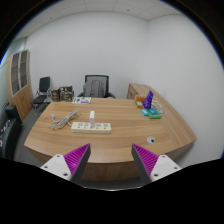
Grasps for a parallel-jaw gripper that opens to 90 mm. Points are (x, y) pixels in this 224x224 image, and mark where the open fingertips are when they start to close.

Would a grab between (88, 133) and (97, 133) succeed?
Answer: No

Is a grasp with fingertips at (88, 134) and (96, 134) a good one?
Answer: No

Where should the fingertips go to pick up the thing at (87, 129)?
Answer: [[87, 119], [97, 120]]

